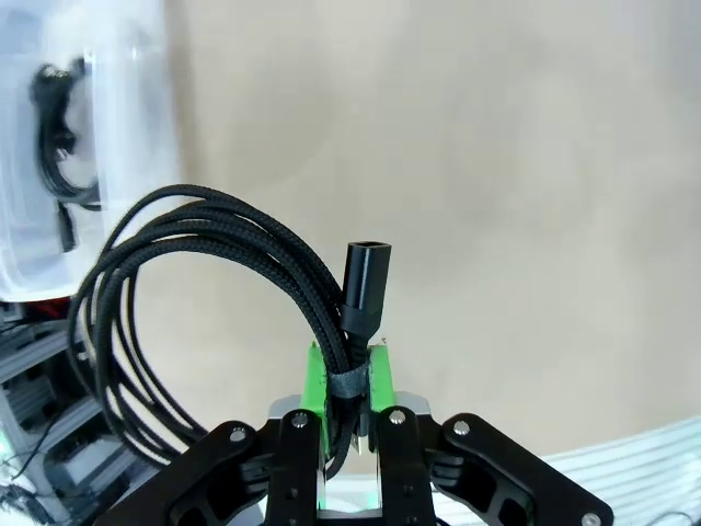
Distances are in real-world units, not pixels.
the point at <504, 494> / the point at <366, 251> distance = 81 millimeters
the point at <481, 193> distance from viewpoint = 286 millimeters
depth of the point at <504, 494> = 84 millimeters
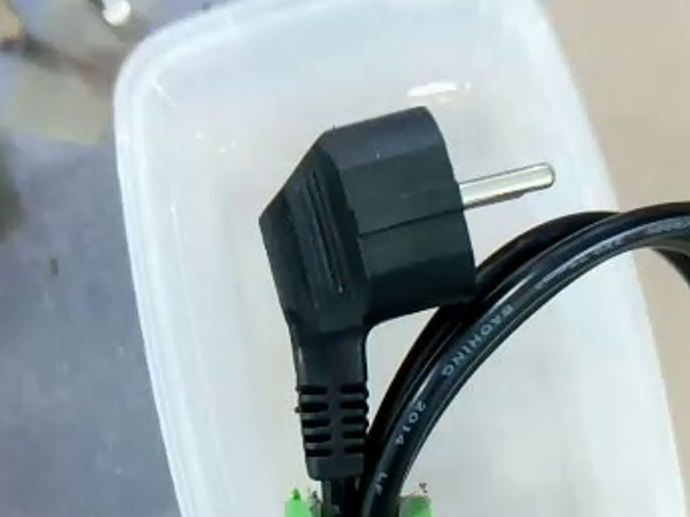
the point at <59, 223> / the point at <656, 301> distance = 1313 millimeters
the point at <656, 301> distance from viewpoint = 400 millimeters
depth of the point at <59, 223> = 1450 millimeters
